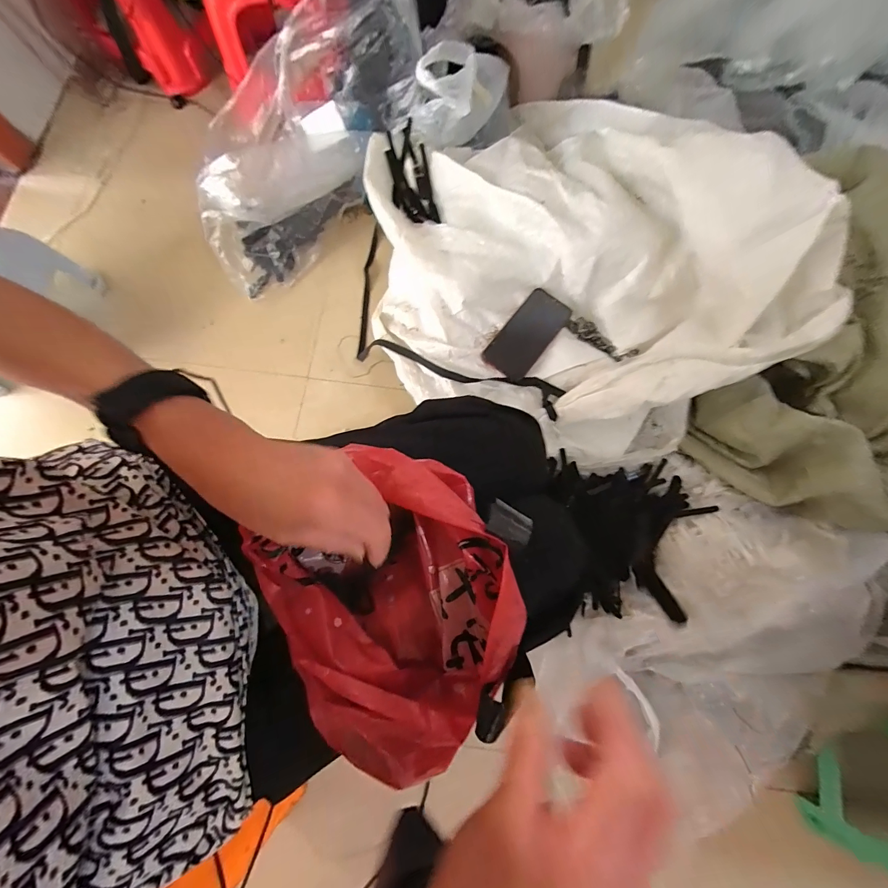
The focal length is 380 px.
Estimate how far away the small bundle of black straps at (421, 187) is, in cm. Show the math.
Edge pixels: (407, 120), (430, 223)
Physical size across the line of sight ≈ 18.8 cm
Size in the image = √((430 − 407)² + (223 − 120)²) = 106 px
Depth = focal length × physical size / size in the image = 380 × 18.8 / 106 = 67.4 cm
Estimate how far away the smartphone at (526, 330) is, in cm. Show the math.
Edge pixels: (557, 299), (498, 371)
Physical size across the line of sight ≈ 15.3 cm
Size in the image = √((557 − 498)² + (371 − 299)²) = 93 px
Depth = focal length × physical size / size in the image = 380 × 15.3 / 93 = 62.5 cm
